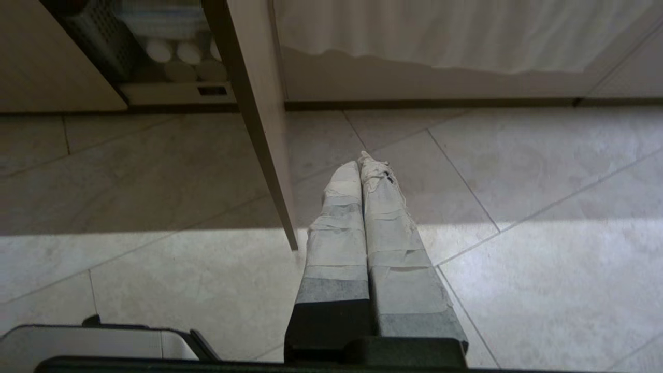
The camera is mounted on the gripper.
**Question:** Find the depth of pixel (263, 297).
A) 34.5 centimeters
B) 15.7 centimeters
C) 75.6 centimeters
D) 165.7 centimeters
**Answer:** C) 75.6 centimeters

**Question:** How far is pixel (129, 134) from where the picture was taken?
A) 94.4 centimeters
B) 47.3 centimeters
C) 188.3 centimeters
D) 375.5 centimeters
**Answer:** A) 94.4 centimeters

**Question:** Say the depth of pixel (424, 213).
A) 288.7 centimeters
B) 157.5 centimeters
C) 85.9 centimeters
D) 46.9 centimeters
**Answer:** C) 85.9 centimeters

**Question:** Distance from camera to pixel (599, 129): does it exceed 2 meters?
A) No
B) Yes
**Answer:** A) No

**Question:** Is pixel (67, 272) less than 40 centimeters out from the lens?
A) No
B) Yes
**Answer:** A) No

